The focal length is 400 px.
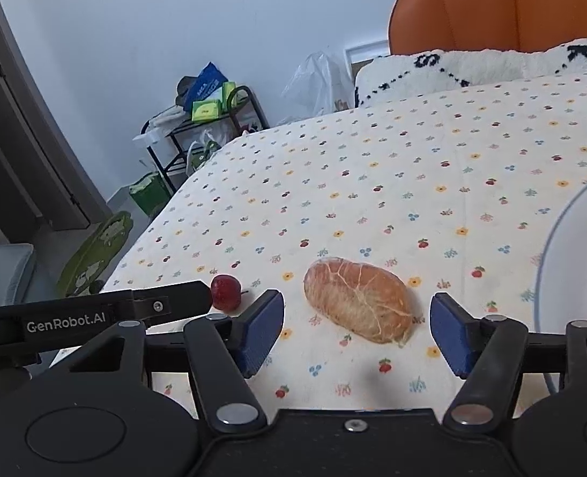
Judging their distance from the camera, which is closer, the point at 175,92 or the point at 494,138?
the point at 494,138

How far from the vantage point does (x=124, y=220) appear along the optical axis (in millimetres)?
2457

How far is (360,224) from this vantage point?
282 mm

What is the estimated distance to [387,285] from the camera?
0.203 meters

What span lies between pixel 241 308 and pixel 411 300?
115 mm

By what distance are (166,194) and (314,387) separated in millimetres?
2093

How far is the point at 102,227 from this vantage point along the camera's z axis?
100.94 inches

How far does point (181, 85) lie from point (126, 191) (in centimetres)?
112.2

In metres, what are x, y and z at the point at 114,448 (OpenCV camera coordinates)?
(-0.027, 0.031, 0.049)

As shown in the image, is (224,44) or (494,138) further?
(224,44)

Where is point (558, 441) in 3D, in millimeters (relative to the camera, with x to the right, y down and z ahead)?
(37, 31, 44)

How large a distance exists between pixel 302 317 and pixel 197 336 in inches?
6.06

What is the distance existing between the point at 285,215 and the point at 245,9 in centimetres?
159.8

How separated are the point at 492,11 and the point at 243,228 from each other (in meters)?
0.611

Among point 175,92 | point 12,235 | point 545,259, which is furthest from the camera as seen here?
point 12,235

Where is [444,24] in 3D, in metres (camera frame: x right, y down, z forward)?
(0.275, -0.402, 0.636)

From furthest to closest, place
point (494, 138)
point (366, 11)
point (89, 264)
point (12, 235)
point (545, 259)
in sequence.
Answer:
point (12, 235) → point (89, 264) → point (366, 11) → point (494, 138) → point (545, 259)

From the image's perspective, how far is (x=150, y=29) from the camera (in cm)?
177.3

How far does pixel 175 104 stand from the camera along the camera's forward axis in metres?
1.911

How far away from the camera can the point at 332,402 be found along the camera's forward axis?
0.186m

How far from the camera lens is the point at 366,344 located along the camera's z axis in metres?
0.205

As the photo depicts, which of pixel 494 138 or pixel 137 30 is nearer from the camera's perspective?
pixel 494 138

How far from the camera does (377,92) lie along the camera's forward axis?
681 mm
